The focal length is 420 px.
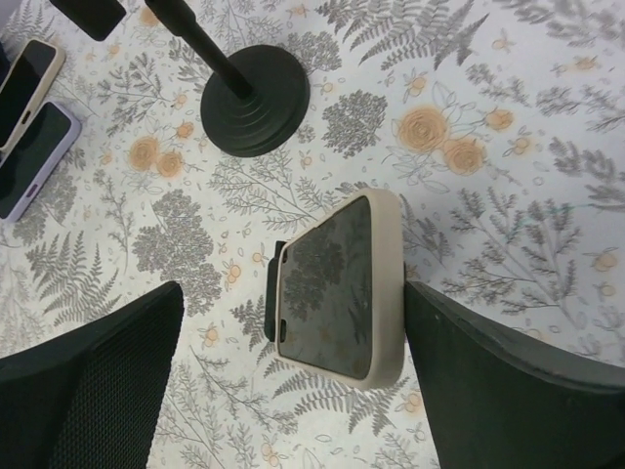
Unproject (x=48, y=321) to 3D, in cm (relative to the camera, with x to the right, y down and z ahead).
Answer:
(-28.6, 9.4, 44.1)

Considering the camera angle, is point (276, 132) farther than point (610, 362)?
Yes

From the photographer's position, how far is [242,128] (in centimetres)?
38.7

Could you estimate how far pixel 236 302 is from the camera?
0.372 metres

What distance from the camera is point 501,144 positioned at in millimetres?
328

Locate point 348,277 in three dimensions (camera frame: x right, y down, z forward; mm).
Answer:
(14, 17, 168)

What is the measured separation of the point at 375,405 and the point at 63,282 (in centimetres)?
35.2

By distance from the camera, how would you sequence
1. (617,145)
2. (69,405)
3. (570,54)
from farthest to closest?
1. (570,54)
2. (617,145)
3. (69,405)

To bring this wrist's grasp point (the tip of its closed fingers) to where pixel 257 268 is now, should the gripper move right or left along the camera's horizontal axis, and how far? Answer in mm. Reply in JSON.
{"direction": "left", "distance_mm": 42}

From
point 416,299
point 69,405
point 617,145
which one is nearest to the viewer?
point 69,405

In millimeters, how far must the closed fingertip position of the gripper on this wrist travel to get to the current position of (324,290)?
46

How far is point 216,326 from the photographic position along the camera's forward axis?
0.373 metres

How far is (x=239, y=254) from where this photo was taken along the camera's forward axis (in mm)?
381

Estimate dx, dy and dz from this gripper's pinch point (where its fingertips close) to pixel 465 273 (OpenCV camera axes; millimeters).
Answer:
(119, 8, 167)

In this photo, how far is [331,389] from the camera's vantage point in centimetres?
32.8

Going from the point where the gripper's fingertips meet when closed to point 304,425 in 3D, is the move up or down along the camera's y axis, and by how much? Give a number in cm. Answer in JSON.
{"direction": "down", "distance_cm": 13.0}

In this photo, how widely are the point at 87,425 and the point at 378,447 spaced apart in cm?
27.3

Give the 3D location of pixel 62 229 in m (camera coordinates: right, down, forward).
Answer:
(-0.284, -0.006, 0.464)

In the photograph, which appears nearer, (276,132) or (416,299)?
(416,299)

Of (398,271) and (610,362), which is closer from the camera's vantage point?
(398,271)

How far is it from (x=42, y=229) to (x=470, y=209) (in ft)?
1.504

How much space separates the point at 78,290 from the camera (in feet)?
1.431

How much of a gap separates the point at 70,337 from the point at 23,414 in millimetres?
31

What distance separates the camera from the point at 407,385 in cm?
31.1

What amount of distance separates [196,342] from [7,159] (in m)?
0.360

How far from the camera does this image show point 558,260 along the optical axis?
0.298m

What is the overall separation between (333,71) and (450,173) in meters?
0.146
